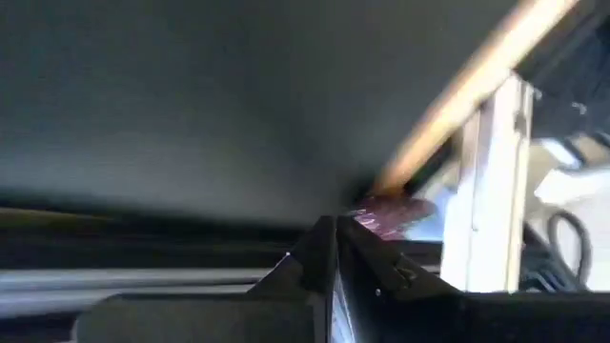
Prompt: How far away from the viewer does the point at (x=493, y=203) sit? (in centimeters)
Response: 12.0 centimeters.

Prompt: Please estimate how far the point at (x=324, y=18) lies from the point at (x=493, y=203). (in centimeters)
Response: My estimate is 9.5 centimeters.

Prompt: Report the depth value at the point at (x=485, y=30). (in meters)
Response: Close to 0.101 meters.

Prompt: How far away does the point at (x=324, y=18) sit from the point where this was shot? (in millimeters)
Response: It's roughly 82 millimeters from the lens.

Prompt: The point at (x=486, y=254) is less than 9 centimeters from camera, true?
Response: No

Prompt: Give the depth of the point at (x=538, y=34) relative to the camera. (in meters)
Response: About 0.109 meters from the camera.

